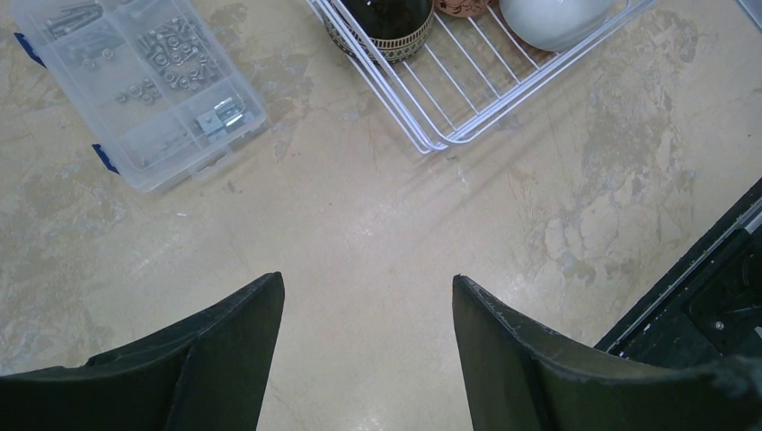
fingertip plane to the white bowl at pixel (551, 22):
31.7 cm
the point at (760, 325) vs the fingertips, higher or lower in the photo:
lower
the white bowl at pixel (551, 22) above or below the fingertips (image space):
above
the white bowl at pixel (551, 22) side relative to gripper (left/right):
right
